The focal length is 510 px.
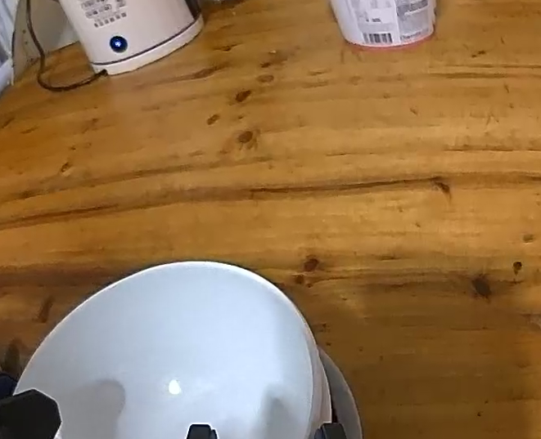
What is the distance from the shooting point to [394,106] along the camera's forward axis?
1.150 ft

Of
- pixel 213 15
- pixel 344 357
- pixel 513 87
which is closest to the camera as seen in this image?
pixel 344 357

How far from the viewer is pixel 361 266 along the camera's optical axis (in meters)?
0.255

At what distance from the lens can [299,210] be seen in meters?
0.296

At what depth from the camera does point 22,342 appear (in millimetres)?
283

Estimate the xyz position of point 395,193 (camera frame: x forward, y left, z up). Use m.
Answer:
(0.286, -0.072, 0.016)

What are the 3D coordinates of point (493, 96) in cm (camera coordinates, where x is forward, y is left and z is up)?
(33.4, -16.0, 9.5)

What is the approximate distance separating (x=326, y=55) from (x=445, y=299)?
281 mm

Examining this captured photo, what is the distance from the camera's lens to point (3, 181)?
449 mm

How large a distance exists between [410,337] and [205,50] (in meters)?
0.402

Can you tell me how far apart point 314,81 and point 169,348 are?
293 mm

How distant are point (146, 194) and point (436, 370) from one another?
0.235 m

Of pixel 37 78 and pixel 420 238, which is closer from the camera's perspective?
pixel 420 238

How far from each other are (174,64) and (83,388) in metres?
0.420

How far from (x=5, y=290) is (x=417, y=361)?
0.283m

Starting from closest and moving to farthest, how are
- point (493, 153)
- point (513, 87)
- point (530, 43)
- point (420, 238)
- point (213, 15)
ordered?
point (420, 238) → point (493, 153) → point (513, 87) → point (530, 43) → point (213, 15)

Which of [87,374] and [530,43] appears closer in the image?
[87,374]

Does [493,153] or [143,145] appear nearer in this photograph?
[493,153]

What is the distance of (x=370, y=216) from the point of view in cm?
27.8

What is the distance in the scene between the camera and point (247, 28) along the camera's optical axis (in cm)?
53.3

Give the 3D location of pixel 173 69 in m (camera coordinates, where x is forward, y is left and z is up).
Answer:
(0.505, 0.099, 0.160)

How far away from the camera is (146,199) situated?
0.348m

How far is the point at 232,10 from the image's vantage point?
23.36 inches
